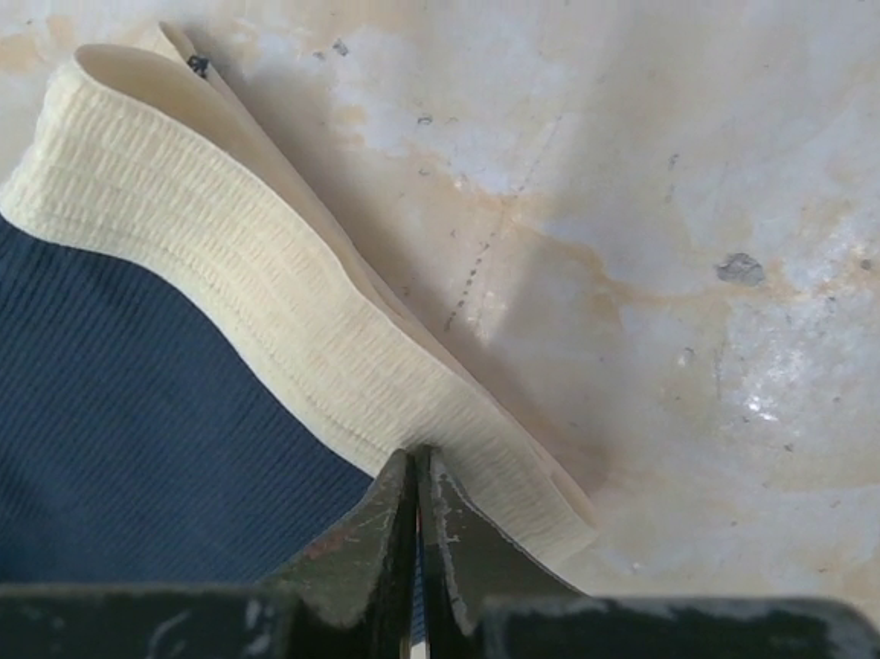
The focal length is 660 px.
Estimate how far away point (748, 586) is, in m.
0.144
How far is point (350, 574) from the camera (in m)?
0.079
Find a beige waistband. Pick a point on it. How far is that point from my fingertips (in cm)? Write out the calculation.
Where the fingertips would meet: pixel (420, 461), depth ≈ 14.9 cm
Beige waistband: pixel (153, 182), depth ≈ 12.8 cm
Forward = object depth - fingertip depth = 12.8 - 14.9 = -2.1 cm
Right of the fingertips ≈ -5.2 cm
Down from the fingertips ≈ -5.7 cm
Straight-line distance = √(forward² + right² + down²) = √((-2.1)² + (-5.2)² + (-5.7)²) = 8.0 cm
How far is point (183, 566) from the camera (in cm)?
19.2
